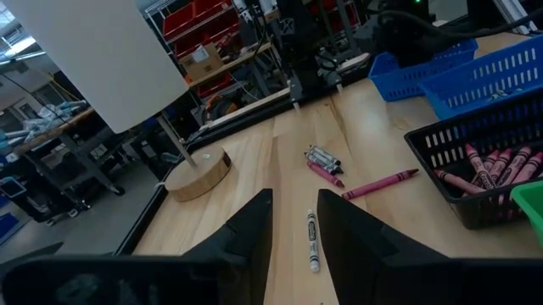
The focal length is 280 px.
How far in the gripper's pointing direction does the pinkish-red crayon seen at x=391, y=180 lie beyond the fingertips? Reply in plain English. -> Measured along the approach axis, the fingertips are short of the pinkish-red crayon seen at x=391, y=180 by 19.3 cm.
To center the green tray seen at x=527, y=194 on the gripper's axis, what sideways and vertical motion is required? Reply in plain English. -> To center the green tray seen at x=527, y=194 on the tool axis, the gripper moves 15.9 cm to the right and 3.1 cm down.
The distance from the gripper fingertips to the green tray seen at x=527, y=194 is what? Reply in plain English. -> The green tray seen at x=527, y=194 sits 17.5 cm from the gripper's fingertips.
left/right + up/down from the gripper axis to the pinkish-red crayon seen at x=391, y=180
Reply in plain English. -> To line the gripper up with the pinkish-red crayon seen at x=391, y=180 in its own frame, it should move 12.6 cm to the right and 8.2 cm down.
